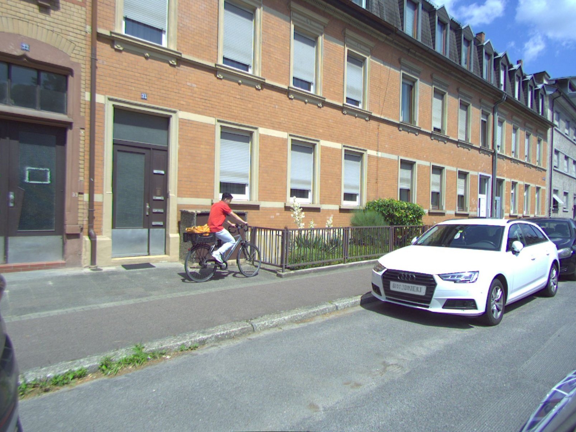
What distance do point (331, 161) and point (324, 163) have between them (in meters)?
0.32

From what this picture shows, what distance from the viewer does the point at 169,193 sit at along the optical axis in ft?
26.8

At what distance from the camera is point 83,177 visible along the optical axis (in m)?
7.01

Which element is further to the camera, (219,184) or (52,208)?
(219,184)

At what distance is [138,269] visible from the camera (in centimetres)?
719

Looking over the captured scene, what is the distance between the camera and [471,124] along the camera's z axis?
17.8 meters

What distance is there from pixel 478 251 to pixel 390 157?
8.75 metres

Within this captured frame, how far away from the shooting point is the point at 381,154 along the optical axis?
13.3 metres

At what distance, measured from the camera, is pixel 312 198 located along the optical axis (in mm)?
11332

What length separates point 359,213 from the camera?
11233mm

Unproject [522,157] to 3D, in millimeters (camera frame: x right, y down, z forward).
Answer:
(14250, -3453, 22208)

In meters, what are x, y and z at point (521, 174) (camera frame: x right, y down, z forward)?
(14.26, -2.45, 22.34)

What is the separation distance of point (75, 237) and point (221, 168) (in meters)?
3.74

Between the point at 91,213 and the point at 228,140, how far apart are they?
3785mm

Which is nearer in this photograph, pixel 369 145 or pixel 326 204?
pixel 326 204

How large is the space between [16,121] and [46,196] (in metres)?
1.41

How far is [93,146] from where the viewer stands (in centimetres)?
699

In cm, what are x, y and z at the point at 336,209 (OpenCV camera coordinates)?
(159, -20, 1181)

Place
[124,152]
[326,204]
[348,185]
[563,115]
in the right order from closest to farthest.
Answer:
1. [124,152]
2. [326,204]
3. [348,185]
4. [563,115]

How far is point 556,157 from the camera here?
90.6 feet

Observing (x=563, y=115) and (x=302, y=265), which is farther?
(x=563, y=115)

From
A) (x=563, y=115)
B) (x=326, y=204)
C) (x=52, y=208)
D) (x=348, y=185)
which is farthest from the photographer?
(x=563, y=115)

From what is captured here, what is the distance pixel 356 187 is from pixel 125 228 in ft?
25.7
